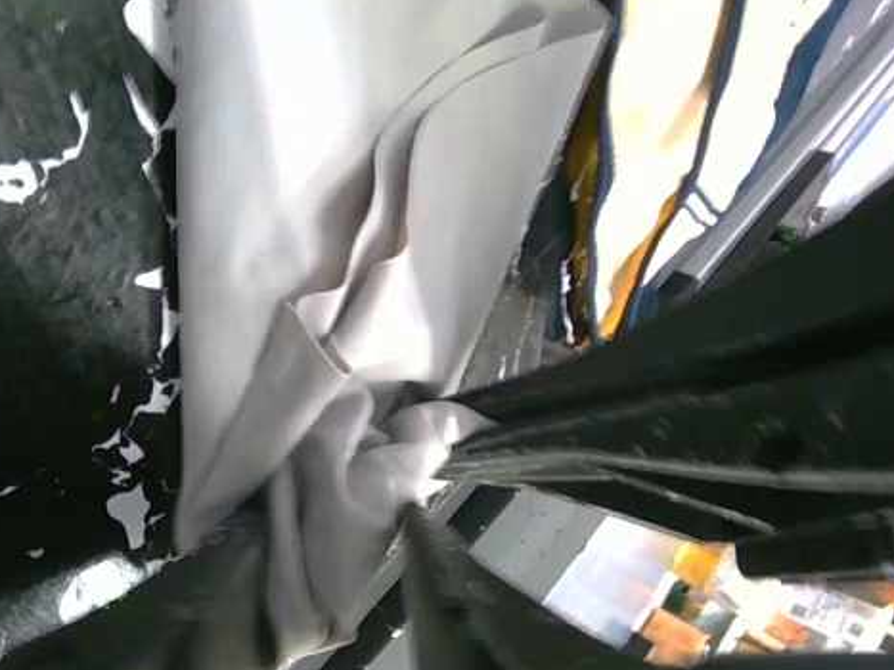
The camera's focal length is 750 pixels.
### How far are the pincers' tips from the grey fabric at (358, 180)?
roughly 6.4cm

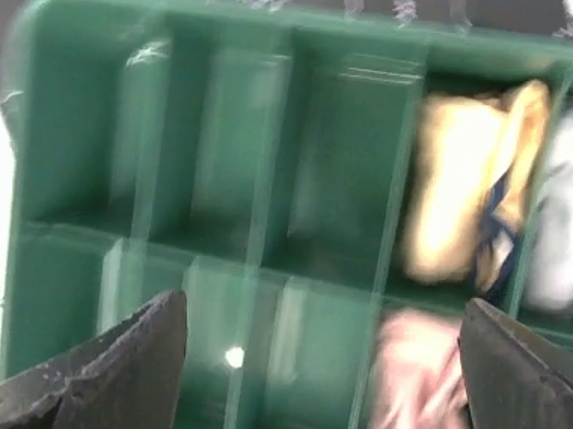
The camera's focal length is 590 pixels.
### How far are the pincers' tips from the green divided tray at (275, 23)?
roughly 14.7cm

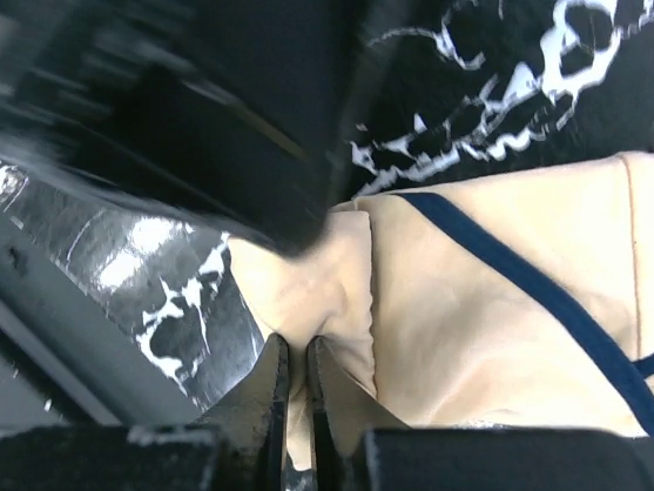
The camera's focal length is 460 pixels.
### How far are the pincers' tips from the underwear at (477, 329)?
roughly 5.6cm

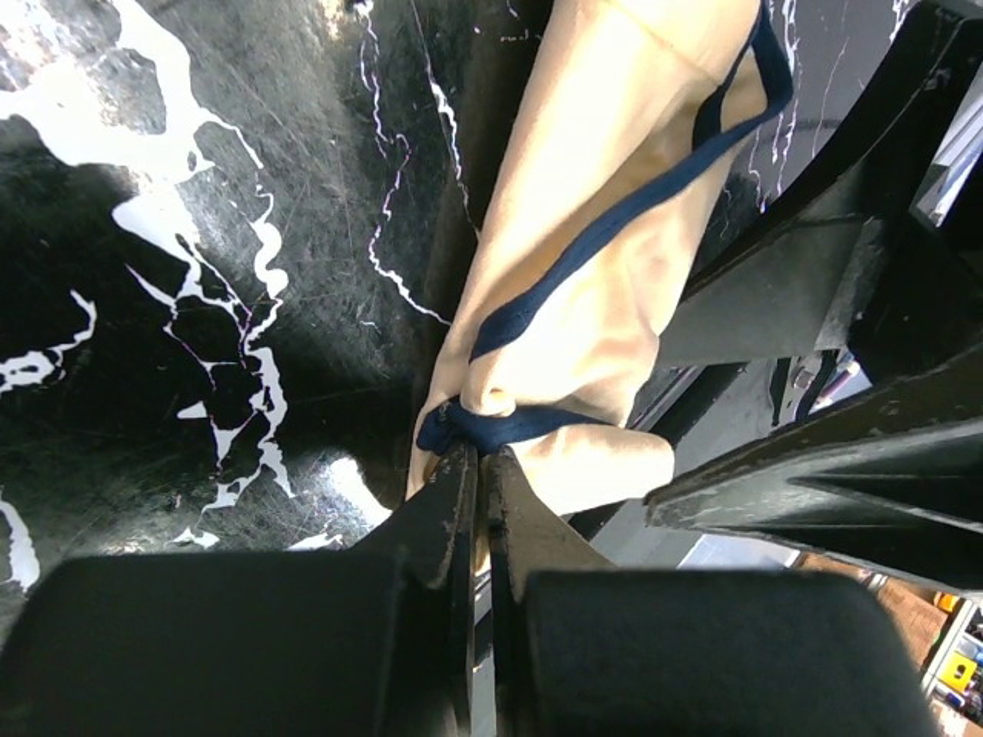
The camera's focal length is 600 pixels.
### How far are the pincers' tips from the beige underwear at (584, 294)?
roughly 4.6cm

